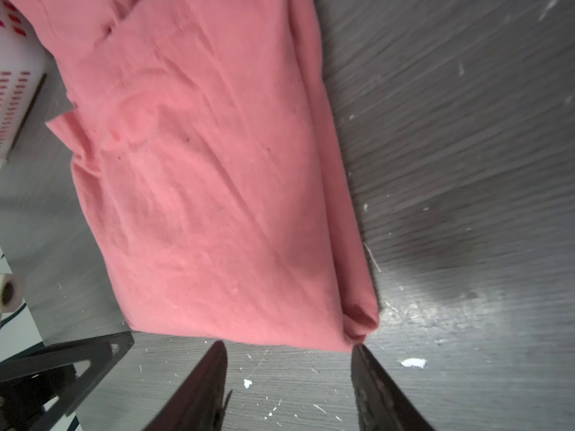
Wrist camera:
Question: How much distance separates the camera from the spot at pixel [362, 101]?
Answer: 11.0 cm

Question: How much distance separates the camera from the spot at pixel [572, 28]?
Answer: 7.6 cm

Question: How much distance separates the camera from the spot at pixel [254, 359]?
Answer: 19.2 cm

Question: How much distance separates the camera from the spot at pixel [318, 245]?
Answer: 12.3 cm

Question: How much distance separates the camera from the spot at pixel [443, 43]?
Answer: 9.2 cm

